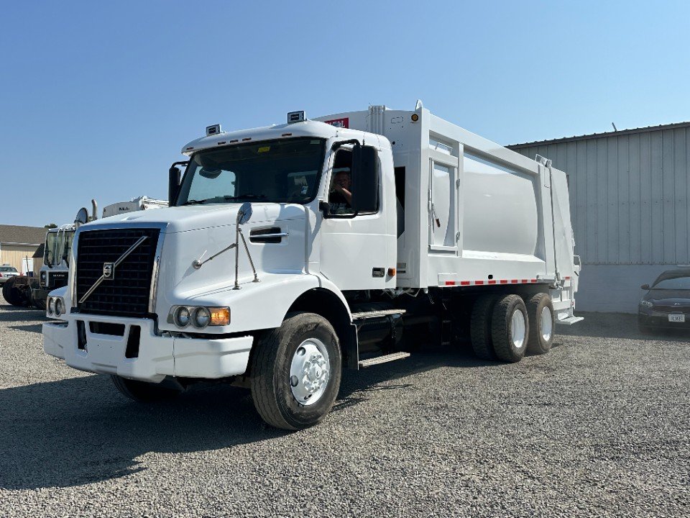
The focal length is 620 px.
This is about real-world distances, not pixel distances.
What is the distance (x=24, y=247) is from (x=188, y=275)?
6778 cm

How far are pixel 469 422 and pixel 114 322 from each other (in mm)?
3281

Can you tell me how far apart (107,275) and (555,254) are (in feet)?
27.7

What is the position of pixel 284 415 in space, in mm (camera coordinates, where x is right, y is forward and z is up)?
(-515, 5273, -1326)

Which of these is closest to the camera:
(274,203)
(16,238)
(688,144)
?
(274,203)

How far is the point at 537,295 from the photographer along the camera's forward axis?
1053 cm

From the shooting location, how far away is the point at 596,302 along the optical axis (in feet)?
59.3

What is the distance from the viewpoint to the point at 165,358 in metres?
4.85

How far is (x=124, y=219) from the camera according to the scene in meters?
5.51

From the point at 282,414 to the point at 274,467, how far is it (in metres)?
0.71

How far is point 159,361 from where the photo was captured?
487cm

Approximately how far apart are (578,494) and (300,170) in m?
3.77

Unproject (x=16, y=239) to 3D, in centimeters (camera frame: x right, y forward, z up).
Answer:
(-3487, 6606, 210)

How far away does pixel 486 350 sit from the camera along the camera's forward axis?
9273 mm

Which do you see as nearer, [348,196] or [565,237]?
[348,196]

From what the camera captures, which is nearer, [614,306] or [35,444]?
[35,444]

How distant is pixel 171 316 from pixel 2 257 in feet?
216

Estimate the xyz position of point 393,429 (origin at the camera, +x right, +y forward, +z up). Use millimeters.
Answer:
(432, 5539, -1521)

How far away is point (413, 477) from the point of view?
14.1 feet

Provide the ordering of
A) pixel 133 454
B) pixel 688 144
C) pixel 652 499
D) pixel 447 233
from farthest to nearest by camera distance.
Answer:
pixel 688 144
pixel 447 233
pixel 133 454
pixel 652 499

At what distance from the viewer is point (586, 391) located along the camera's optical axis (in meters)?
7.17

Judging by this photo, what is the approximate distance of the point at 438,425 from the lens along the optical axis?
18.6ft

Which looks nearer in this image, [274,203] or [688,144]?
[274,203]
